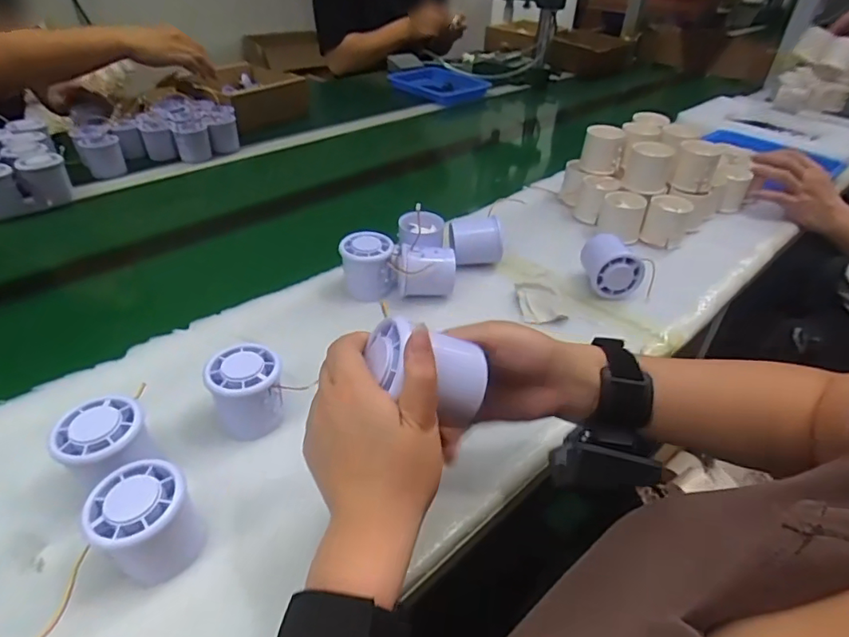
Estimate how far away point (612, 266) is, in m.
0.556
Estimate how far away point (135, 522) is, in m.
0.292
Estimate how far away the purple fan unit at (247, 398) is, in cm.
40.7
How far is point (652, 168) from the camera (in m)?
0.663
